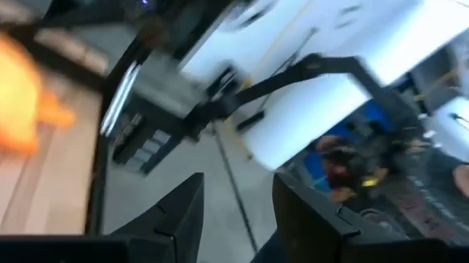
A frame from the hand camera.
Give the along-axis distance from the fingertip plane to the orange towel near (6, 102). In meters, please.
~0.264 meters
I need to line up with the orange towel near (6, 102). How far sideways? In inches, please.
Left 12.2 inches
